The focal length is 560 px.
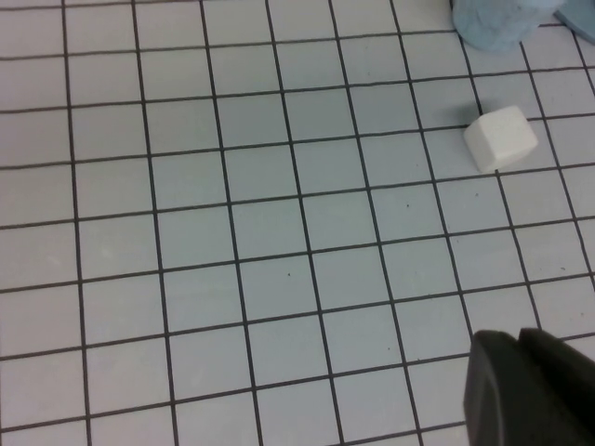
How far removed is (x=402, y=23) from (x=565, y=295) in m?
0.269

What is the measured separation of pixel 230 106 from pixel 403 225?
0.553ft

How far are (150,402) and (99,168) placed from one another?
175 mm

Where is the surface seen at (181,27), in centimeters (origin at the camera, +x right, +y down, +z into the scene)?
(-9.9, -16.8, 47.6)

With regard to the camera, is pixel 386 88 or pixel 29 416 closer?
pixel 29 416

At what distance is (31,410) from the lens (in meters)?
0.366

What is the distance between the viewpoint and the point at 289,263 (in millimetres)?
420

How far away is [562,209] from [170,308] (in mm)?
321

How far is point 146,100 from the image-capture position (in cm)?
44.9

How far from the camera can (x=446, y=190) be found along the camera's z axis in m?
0.457

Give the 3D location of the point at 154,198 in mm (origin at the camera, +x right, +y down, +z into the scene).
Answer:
(-109, -22, 423)

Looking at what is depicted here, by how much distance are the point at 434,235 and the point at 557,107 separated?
0.172m

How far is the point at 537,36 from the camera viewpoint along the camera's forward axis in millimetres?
521

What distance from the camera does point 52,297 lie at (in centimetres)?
39.0

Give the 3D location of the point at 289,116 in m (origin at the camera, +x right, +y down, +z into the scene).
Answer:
(-0.009, -0.091, 0.461)

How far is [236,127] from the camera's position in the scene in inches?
17.77

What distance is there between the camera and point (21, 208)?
408mm

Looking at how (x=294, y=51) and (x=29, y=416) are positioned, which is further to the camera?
(x=294, y=51)

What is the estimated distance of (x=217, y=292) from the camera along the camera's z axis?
15.98 inches

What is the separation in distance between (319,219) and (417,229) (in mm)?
78
